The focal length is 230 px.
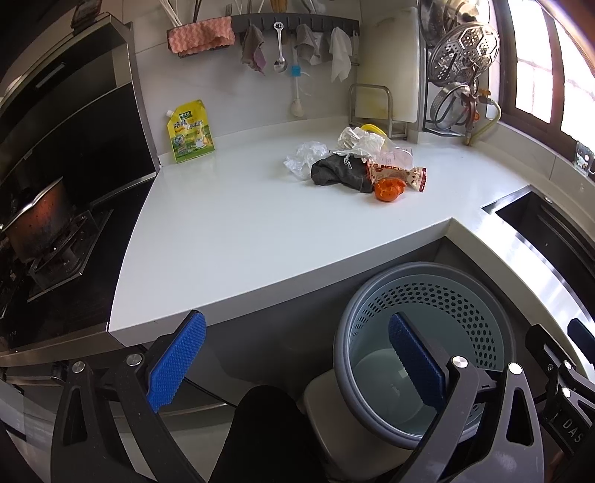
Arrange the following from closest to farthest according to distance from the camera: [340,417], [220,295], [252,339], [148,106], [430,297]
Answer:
[220,295] → [252,339] → [430,297] → [340,417] → [148,106]

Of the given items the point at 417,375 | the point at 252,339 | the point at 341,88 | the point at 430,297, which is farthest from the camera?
the point at 341,88

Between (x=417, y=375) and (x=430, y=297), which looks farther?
(x=430, y=297)

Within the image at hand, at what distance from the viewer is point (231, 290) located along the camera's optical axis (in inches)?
8.63

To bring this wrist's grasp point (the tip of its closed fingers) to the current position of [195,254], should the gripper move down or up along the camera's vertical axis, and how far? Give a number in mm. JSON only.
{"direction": "up", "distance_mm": 28}

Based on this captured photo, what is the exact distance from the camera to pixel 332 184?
0.373 meters

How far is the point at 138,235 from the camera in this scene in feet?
1.021

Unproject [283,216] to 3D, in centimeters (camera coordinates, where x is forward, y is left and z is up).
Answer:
(31.0, 1.9, 4.4)

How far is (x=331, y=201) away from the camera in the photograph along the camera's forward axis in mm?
331

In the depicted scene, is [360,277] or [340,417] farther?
[340,417]

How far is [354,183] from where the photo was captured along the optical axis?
345 millimetres

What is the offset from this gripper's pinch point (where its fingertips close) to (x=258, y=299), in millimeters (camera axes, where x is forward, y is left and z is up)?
(100, 40, -18)

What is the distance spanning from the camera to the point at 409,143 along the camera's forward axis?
56.6cm

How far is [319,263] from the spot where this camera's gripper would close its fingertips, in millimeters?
113

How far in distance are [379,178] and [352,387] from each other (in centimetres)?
30.7

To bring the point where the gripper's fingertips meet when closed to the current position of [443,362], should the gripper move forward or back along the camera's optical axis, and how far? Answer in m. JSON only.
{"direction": "back", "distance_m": 0.065}

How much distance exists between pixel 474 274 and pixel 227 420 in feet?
3.171

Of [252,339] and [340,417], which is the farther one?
[340,417]

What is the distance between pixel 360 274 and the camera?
296 mm

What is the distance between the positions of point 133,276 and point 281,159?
0.389 m

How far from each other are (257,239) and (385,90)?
57.0 cm

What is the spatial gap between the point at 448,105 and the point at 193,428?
1.450m

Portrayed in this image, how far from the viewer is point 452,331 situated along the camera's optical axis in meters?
0.324

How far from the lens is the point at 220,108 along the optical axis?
0.562 meters

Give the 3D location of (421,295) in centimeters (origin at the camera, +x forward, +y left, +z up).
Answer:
(34.1, -20.9, -7.9)

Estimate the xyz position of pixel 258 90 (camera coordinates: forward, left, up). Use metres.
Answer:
(0.567, 0.118, 0.482)

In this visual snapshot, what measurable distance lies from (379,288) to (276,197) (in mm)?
208
